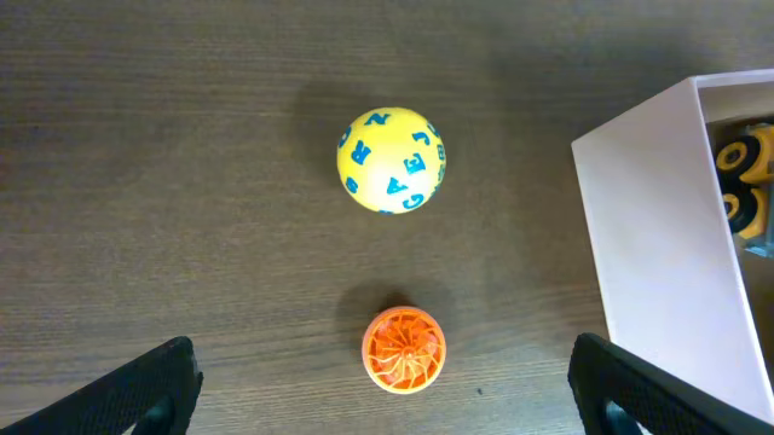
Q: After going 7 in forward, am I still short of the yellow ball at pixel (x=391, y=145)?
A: No
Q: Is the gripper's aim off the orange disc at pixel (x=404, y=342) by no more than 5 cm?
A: No
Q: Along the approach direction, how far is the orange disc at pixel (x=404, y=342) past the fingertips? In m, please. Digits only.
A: 0.109
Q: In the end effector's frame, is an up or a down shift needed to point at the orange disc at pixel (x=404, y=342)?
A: down
